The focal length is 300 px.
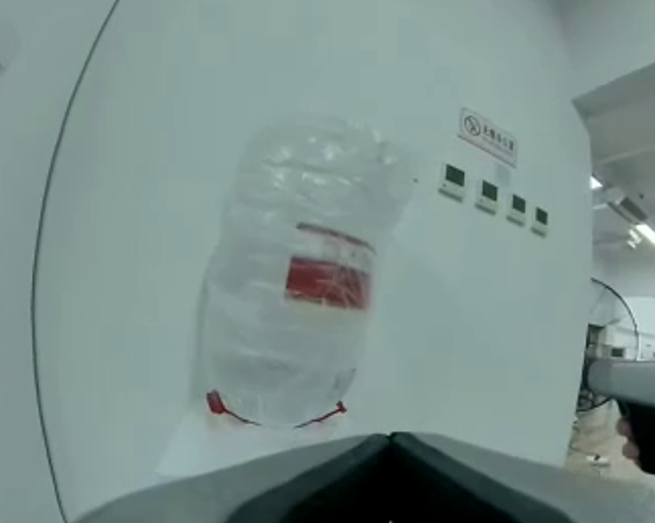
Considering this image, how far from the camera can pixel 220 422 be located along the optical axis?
420 mm

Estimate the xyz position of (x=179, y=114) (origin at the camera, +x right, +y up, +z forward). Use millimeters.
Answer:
(-318, 307, 611)

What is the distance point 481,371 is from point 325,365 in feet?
1.93

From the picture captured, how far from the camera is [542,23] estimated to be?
1100mm

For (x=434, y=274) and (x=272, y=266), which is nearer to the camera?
(x=272, y=266)

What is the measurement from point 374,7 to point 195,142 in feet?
2.21

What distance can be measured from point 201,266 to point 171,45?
51.1cm

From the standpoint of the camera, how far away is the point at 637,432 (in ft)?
0.41

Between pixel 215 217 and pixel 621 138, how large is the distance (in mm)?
3808

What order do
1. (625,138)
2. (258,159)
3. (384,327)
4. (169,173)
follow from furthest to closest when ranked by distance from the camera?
1. (625,138)
2. (384,327)
3. (169,173)
4. (258,159)

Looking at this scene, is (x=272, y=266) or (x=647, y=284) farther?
(x=647, y=284)

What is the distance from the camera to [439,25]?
2.812 ft

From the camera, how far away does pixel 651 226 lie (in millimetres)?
3057

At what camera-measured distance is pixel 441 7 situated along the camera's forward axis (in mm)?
872

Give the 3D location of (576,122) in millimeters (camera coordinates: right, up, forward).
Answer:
(1121, 690, 1074)

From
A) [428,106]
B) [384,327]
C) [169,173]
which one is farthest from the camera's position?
[428,106]

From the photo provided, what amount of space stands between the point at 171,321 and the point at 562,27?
2.24 meters

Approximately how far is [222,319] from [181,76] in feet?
1.83

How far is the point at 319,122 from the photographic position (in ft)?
1.40

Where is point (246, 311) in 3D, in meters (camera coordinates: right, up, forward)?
(-0.104, -0.062, 0.388)

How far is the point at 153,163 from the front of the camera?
1.935 ft

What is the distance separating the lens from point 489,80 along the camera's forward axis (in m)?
0.90
